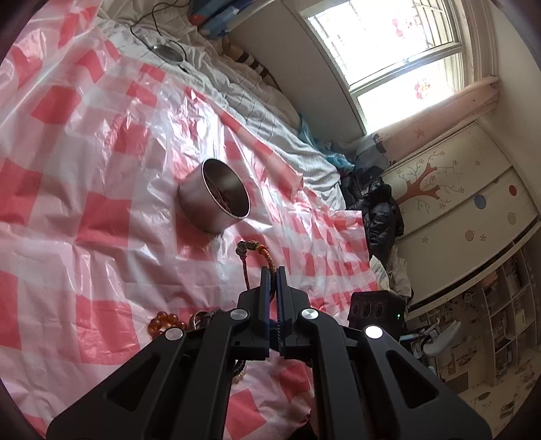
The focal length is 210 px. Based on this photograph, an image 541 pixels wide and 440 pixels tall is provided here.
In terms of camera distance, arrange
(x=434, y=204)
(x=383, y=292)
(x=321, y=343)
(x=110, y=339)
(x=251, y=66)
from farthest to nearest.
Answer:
(x=434, y=204), (x=251, y=66), (x=383, y=292), (x=110, y=339), (x=321, y=343)

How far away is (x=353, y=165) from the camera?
4.131 feet

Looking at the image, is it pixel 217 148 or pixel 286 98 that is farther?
pixel 286 98

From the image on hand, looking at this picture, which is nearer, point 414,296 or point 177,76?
point 177,76

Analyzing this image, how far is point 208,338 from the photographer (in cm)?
6.2

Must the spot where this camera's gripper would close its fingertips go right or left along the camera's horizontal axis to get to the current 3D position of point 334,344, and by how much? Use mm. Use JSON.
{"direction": "right", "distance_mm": 23}

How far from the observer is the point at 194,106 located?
35.8cm

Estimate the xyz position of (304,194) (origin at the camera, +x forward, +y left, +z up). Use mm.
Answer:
(735, -130, 93)

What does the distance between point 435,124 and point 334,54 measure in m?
0.914

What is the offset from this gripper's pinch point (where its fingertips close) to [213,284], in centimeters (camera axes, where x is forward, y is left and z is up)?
(10.3, 6.5, -4.1)

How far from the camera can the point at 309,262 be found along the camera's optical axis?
1.563 feet

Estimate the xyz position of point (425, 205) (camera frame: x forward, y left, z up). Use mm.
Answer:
(1413, -1348, 129)

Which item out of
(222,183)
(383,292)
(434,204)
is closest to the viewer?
(383,292)

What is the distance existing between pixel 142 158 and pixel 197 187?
80 millimetres

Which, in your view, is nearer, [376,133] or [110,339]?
[110,339]

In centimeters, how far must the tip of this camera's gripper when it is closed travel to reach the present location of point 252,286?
17.3

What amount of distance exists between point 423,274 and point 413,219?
0.471 meters

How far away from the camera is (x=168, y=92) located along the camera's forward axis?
30.5cm

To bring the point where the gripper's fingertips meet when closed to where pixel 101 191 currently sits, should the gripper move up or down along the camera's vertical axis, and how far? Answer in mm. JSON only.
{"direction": "up", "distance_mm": 64}

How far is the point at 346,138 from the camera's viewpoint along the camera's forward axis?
1375 mm

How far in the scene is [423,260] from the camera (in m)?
1.317

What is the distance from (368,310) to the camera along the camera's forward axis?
206mm

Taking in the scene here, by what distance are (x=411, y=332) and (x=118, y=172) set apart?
1692mm

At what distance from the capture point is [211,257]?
0.253 meters

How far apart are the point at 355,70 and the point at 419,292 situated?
68.56 inches

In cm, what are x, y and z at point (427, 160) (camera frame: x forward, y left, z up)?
(149.0, -150.3, 56.1)

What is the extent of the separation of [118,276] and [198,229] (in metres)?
0.126
